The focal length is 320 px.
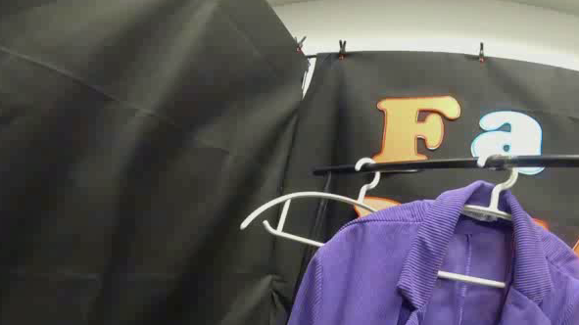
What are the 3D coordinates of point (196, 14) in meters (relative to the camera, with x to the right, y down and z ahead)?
(-0.258, -0.446, 0.709)

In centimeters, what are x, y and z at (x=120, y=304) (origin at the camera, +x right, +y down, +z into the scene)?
(-37.7, 30.7, 53.2)

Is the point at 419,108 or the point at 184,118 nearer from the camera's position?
the point at 184,118

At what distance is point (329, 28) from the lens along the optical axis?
183.1 cm

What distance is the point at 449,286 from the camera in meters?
0.31

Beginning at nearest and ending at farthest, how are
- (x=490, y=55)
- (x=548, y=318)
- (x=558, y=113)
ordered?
(x=548, y=318), (x=558, y=113), (x=490, y=55)

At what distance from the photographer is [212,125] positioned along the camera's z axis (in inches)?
32.22

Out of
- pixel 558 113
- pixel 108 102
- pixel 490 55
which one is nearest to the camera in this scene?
pixel 108 102

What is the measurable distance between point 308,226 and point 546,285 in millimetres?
760

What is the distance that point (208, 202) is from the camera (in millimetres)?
802

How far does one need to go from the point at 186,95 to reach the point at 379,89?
0.66m

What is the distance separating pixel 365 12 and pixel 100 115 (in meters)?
1.79

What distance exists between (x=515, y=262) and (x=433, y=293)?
0.358 ft

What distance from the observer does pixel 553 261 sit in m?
0.27

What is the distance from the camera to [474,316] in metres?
0.29

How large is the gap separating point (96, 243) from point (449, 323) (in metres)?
0.62

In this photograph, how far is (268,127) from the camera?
3.453ft

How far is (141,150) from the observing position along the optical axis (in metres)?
0.62

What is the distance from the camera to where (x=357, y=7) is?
182.2 centimetres

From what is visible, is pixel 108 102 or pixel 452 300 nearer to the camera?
pixel 452 300

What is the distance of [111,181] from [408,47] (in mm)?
1125

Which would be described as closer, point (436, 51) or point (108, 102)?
point (108, 102)

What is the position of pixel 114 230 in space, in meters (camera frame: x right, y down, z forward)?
(-0.361, 0.131, 0.550)
